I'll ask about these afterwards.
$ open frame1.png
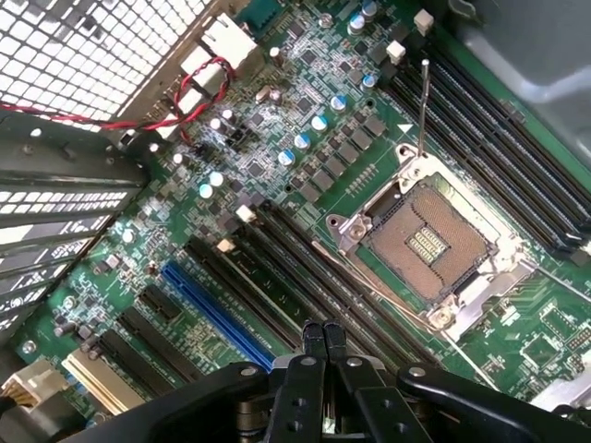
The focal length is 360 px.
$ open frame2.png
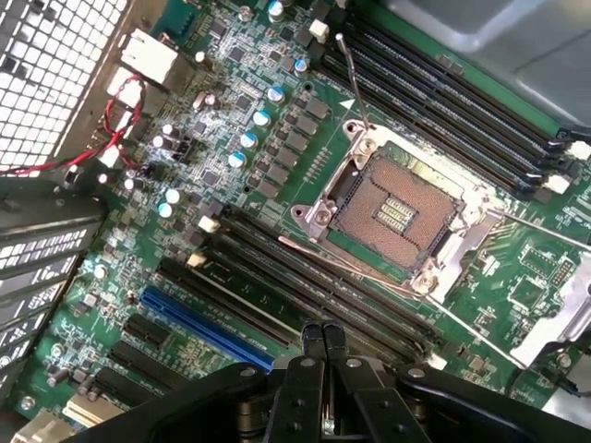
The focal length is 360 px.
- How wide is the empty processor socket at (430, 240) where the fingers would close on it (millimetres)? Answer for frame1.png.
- 59 millimetres
